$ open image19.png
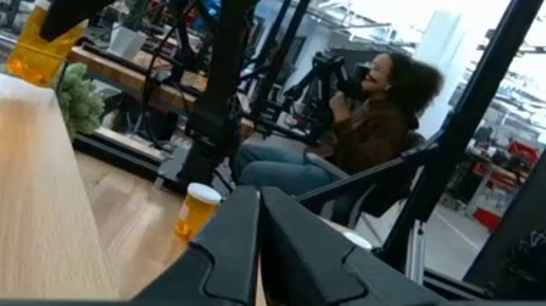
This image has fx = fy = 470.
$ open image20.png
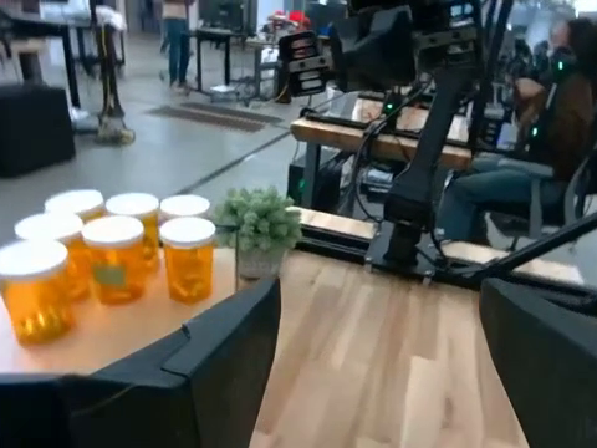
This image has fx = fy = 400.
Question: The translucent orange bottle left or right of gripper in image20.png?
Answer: left

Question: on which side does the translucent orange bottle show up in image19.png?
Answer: left

